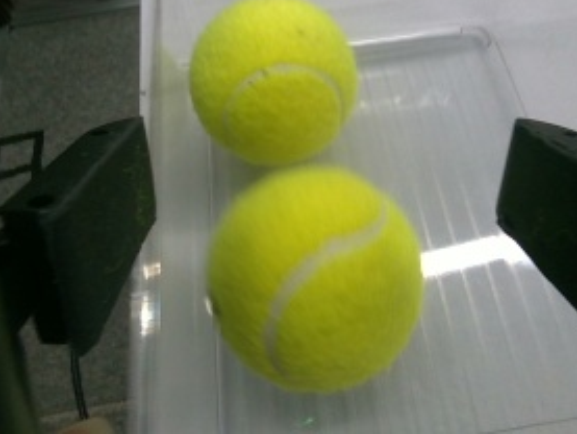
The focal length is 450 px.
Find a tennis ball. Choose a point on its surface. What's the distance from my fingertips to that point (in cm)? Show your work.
Where the fingertips would meet: pixel (317, 164), depth ≈ 10.8 cm
Tennis ball: pixel (315, 280), depth ≈ 12.3 cm
Forward = object depth - fingertip depth = 12.3 - 10.8 = 1.5 cm
Right of the fingertips ≈ 0.0 cm
Down from the fingertips ≈ 3.1 cm
Distance = √(forward² + right² + down²) = √(1.5² + 0.0² + 3.1²) = 3.4 cm
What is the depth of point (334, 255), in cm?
12.4
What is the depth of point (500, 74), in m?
0.23
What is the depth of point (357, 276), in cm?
12.5
